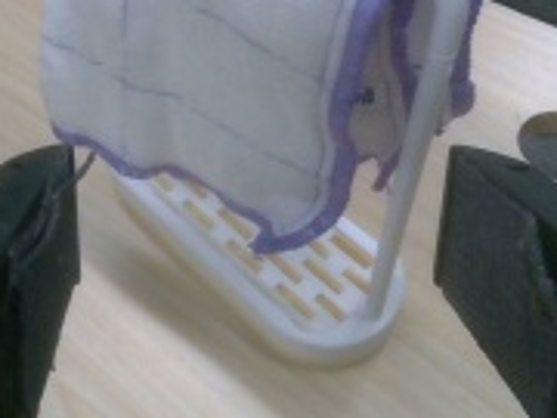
At what distance from the camera does point <196, 270> appear? In metres, please. Return JSON. -> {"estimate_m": 0.32}
Distance of the cloth near <208, 54> from camera < 0.36m? Return JSON. -> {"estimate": true}
Farther one, point <88, 345> or point <224, 17>? Return JSON. -> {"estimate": "point <88, 345>"}
How far back from the lens is point <413, 97>? In metres, please. Return JSON. -> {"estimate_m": 0.19}
I want to know how far point <295, 113> is from the camera. In metres, please. Return JSON. -> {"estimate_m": 0.20}
